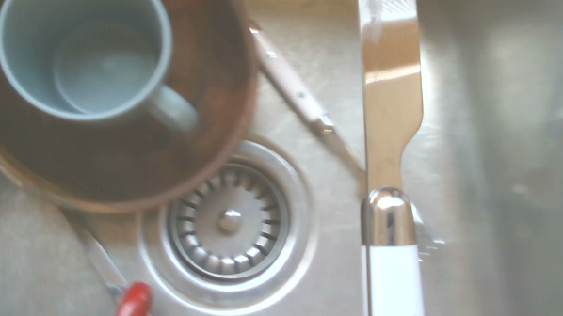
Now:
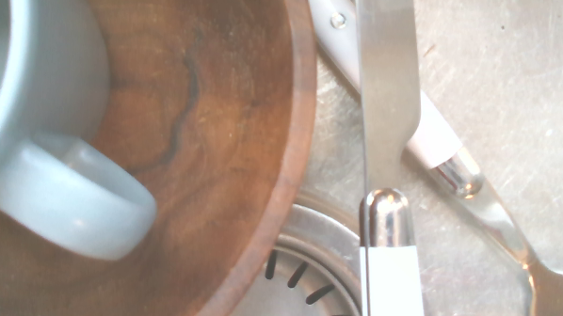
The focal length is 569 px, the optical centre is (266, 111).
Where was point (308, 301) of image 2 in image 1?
[254, 186]
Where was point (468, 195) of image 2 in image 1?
[328, 137]
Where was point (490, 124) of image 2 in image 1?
[340, 105]
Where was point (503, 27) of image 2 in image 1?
[345, 62]
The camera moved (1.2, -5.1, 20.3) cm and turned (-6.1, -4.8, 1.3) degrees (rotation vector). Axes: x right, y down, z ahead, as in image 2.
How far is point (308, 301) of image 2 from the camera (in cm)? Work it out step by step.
Same point in image 1: (254, 186)
Lens distortion: small
Corrected for the turn = (254, 186) rotated by (6.1, 4.8, -1.3) degrees = (303, 125)
Shift in y = 125 - 301 = -176 px
Pixels from centre = 125 - 111 = 14 px
Depth = (focal length · move down - pixels from centre · move ahead) / shift = (569 · (-5.1) - 14 · 20.3) / (-176) = (-2901.9 - 284.2) / (-176) = -3186.1 / (-176) = 18.1 cm
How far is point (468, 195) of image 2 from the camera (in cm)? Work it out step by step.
Same point in image 1: (328, 137)
Lens distortion: small
Corrected for the turn = (328, 137) rotated by (6.1, 4.8, -1.3) degrees = (377, 74)
Shift in y = 74 - 195 = -121 px
Pixels from centre = 74 - 111 = -37 px
Depth = (focal length · move down - pixels from centre · move ahead) / shift = (569 · (-5.1) - (-37) · 20.3) / (-121) = (-2901.9 - (-751.1)) / (-121) = -2150.8 / (-121) = 17.8 cm
